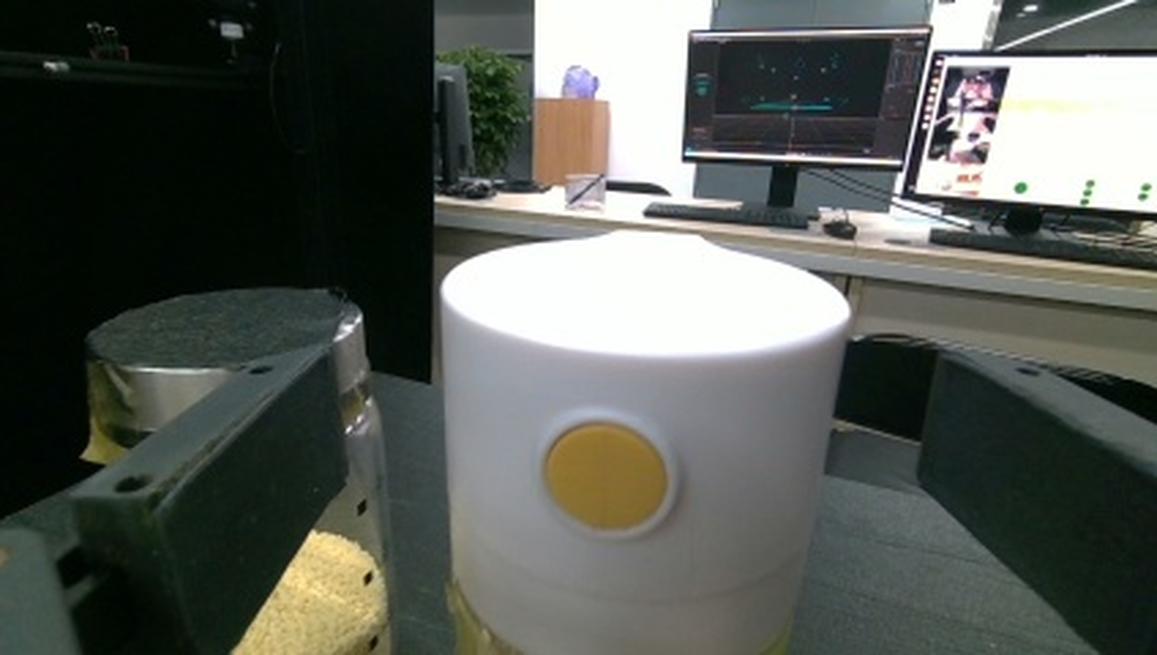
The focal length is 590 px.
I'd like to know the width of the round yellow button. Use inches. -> around 0.5 in
